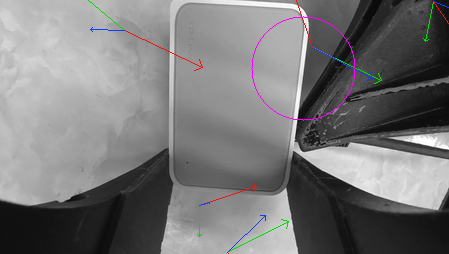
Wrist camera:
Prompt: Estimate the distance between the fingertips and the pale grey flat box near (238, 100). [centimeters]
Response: 4.3 centimeters.

